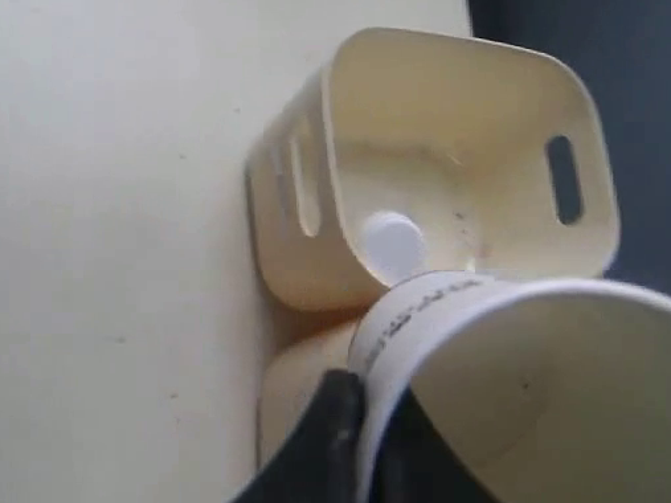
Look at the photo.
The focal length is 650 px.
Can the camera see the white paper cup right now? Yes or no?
Yes.

